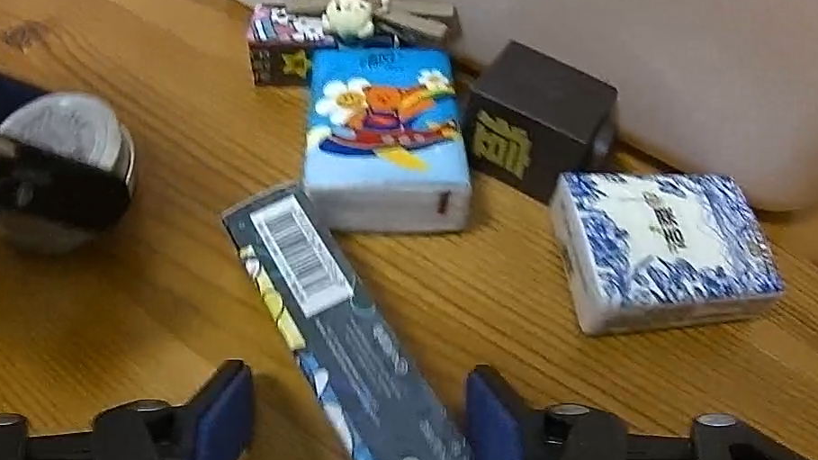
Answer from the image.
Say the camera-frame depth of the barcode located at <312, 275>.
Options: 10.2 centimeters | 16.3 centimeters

16.3 centimeters

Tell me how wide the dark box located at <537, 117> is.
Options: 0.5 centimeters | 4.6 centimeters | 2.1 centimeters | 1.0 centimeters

4.6 centimeters

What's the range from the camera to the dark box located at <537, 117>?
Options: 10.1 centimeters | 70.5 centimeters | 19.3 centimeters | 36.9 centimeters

19.3 centimeters

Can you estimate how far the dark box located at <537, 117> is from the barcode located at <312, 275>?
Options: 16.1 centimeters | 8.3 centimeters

8.3 centimeters

